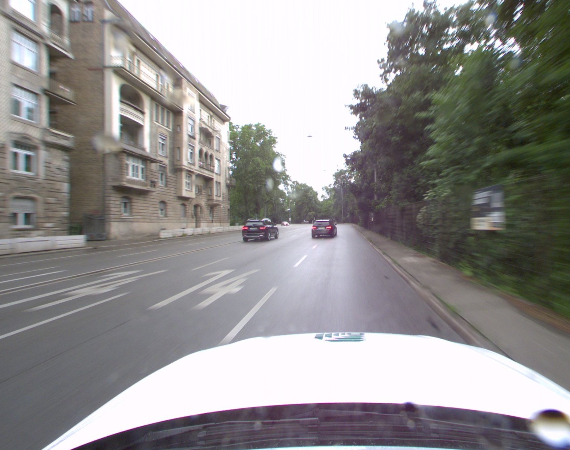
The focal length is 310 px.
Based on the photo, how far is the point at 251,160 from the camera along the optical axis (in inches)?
2603

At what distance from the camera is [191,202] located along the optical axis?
41.8m

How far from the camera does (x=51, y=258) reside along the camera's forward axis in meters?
16.8

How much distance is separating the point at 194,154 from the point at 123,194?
1245cm

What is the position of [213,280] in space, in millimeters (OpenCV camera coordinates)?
(-1711, 1370, 8163)

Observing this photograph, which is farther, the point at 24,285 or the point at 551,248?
the point at 24,285

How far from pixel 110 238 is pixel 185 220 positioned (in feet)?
40.0

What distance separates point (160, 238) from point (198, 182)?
15190mm

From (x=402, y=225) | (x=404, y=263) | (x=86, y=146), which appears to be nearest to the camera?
(x=404, y=263)

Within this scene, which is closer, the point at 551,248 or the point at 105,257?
the point at 551,248

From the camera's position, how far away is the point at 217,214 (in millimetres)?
50066

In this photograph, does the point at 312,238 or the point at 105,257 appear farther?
the point at 312,238

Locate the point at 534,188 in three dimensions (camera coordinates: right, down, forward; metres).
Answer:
(4.47, -0.65, 4.79)

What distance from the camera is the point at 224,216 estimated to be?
173 ft

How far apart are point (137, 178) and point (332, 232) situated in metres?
19.1

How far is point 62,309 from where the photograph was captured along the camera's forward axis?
6167 mm

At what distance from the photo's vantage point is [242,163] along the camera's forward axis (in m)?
66.8

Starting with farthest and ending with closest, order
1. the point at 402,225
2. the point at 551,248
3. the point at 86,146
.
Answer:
the point at 86,146, the point at 402,225, the point at 551,248

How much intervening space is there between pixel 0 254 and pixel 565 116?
23.0 meters

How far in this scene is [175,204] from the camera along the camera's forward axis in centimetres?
3852

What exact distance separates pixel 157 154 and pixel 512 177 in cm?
3559

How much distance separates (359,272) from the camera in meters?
8.36

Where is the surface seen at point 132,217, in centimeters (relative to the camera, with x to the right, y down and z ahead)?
(-1372, -76, 3117)
